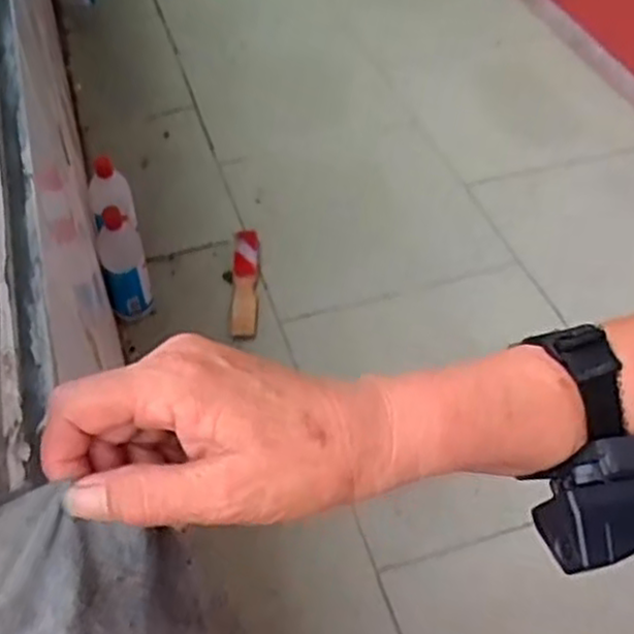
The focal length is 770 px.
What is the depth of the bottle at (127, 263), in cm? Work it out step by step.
Endpoints: (110, 205), (136, 320)
Actual span ≈ 16.9 cm
Span in the image = √((136 − 110)² + (320 − 205)²) = 118 px
Depth = focal length × actual span ÷ span in the image = 770 × 16.9 ÷ 118 = 110.3 cm
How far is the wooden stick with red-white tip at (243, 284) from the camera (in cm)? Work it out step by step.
Endpoints: (247, 229), (244, 340)
Actual span ≈ 17.3 cm
Span in the image = √((247 − 244)² + (340 − 229)²) = 111 px
Depth = focal length × actual span ÷ span in the image = 770 × 17.3 ÷ 111 = 120.0 cm
